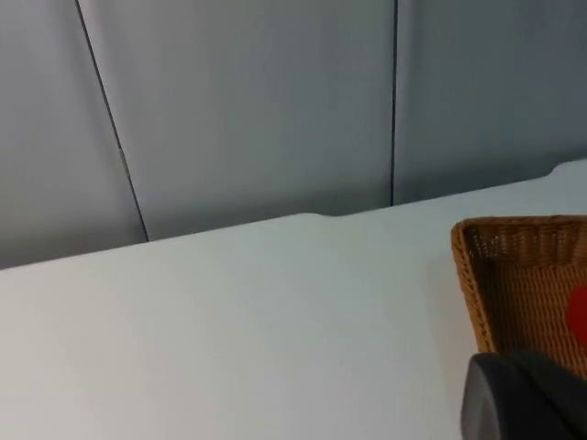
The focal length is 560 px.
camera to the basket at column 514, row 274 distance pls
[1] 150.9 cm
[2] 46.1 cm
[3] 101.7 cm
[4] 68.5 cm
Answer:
[4] 68.5 cm
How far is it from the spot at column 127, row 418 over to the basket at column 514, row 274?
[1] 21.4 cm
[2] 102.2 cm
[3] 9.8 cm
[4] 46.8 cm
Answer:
[4] 46.8 cm
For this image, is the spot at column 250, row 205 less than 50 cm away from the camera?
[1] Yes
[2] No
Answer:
[2] No
